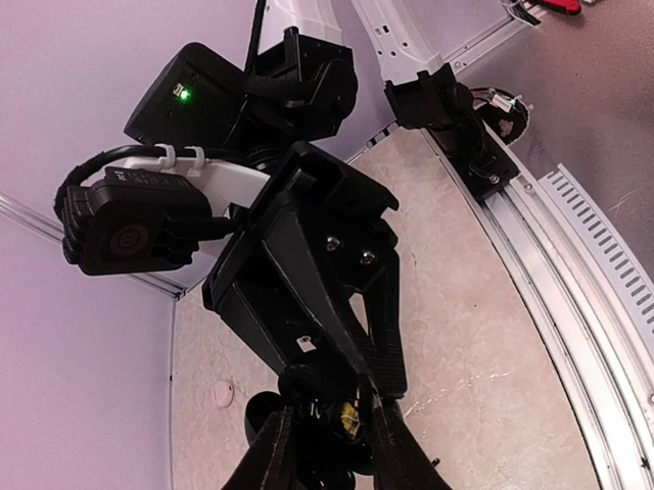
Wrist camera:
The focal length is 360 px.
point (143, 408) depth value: 664 mm.
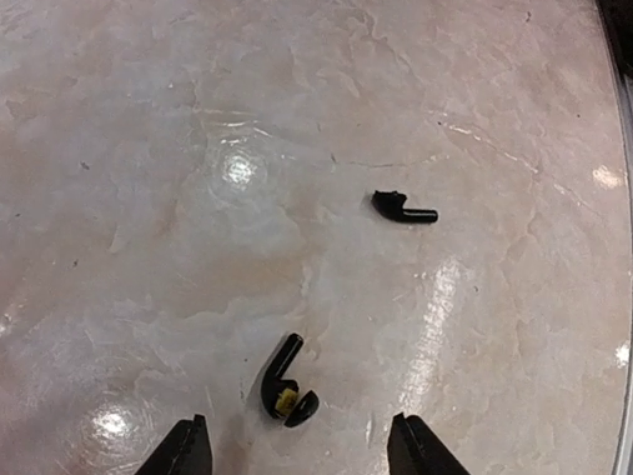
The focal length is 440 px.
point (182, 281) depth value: 165 mm.
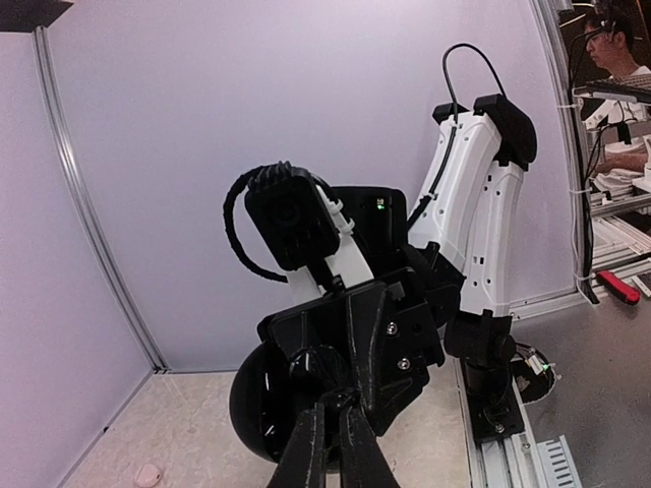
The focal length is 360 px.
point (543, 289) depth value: 625 mm.
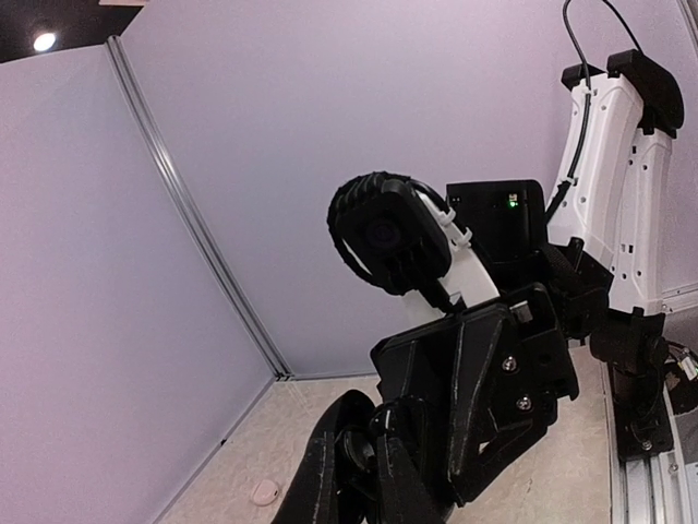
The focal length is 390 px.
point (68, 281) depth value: 574 mm.
